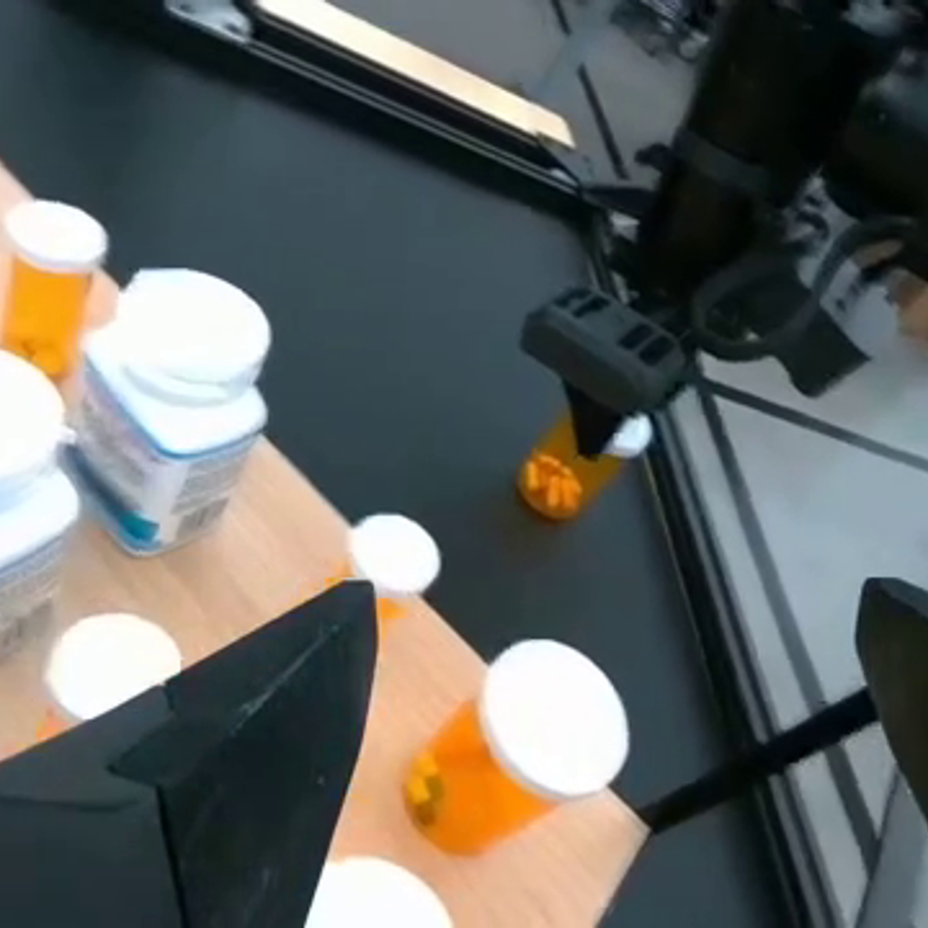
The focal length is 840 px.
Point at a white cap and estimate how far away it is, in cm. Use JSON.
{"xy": [550, 705], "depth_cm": 23.3}
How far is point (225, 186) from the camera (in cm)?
48.2
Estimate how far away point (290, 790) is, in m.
0.079
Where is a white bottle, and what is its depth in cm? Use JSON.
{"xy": [174, 411], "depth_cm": 23.1}
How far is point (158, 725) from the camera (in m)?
0.066
